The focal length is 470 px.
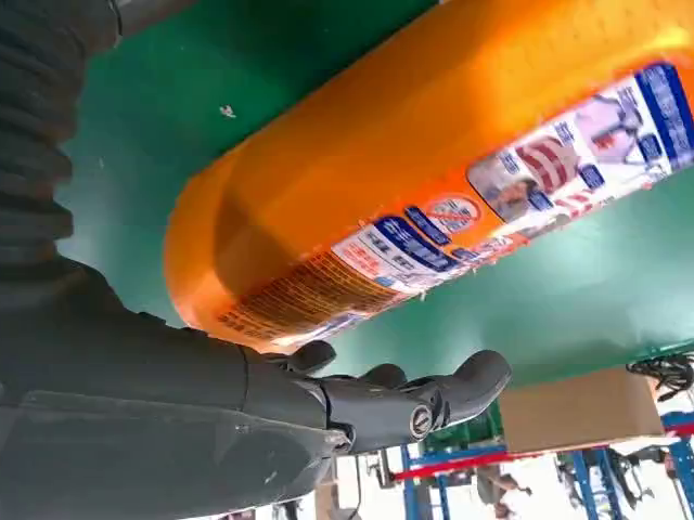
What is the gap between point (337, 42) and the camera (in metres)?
0.15

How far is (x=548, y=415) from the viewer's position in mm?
773

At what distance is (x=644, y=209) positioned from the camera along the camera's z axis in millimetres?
256

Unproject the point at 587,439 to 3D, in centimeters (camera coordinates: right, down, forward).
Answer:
(39.0, 29.3, 72.4)

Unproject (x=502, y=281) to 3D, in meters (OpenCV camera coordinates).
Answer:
(0.117, 0.016, 0.344)

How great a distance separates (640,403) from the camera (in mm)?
709

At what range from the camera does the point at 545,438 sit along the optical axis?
0.76 m

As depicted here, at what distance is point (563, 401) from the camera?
0.76 metres

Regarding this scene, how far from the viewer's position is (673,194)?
243 mm

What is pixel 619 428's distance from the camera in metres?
0.70

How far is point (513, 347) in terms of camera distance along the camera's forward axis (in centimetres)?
53.7

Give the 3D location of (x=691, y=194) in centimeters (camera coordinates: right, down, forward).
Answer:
(19.3, -3.7, 24.4)
